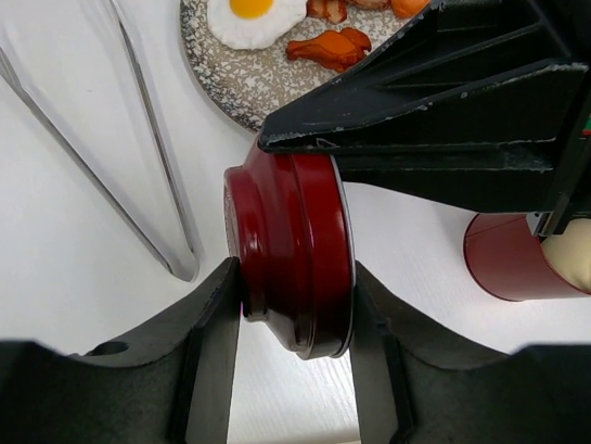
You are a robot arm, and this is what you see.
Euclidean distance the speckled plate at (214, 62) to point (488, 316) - 320 millimetres.
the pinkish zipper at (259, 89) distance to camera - Pinkish zipper not found.
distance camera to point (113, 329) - 325 millimetres.
